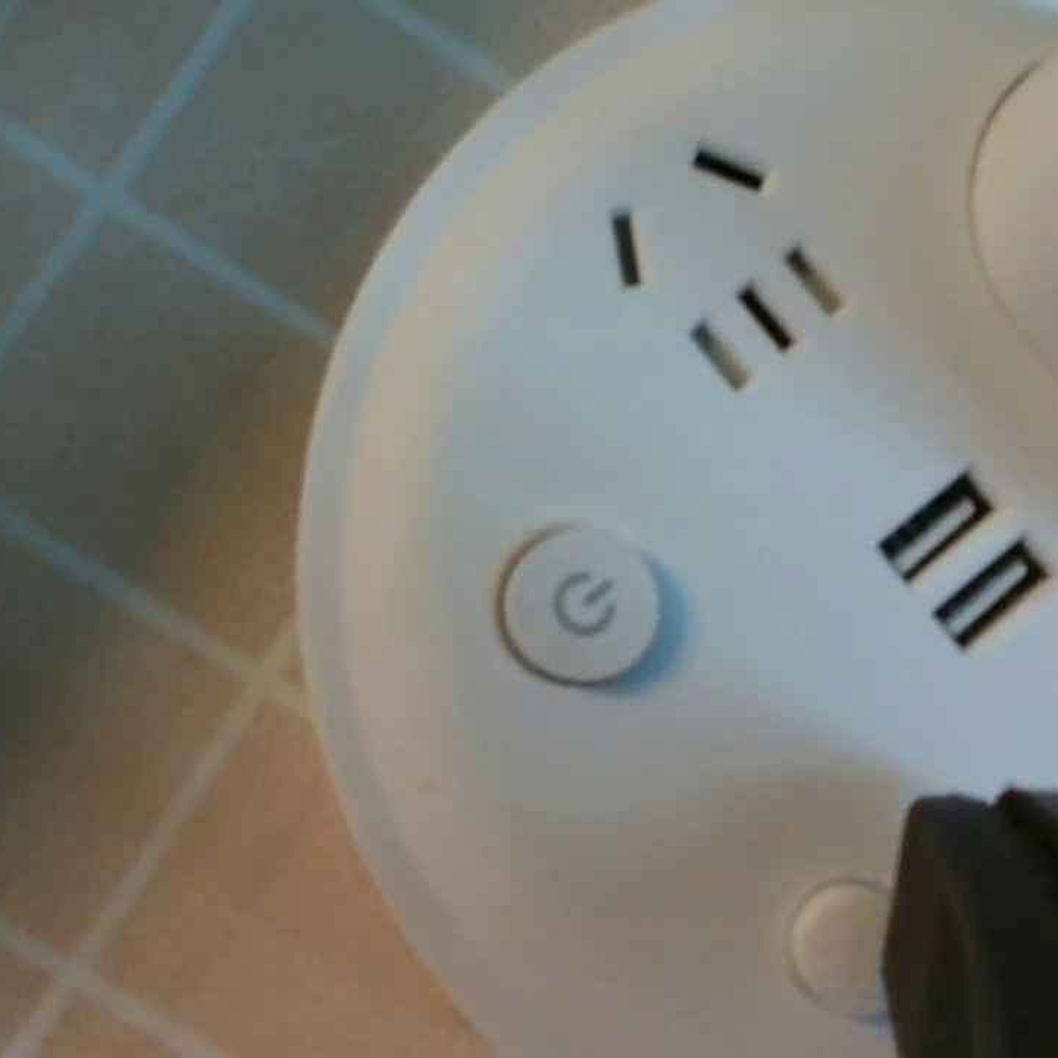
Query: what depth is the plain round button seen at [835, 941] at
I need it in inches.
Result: 5.0 inches
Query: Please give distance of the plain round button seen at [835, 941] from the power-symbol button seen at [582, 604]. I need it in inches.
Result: 1.6 inches
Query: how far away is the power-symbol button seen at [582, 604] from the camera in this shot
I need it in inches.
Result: 5.0 inches
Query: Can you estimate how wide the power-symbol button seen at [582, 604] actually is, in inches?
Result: 0.6 inches
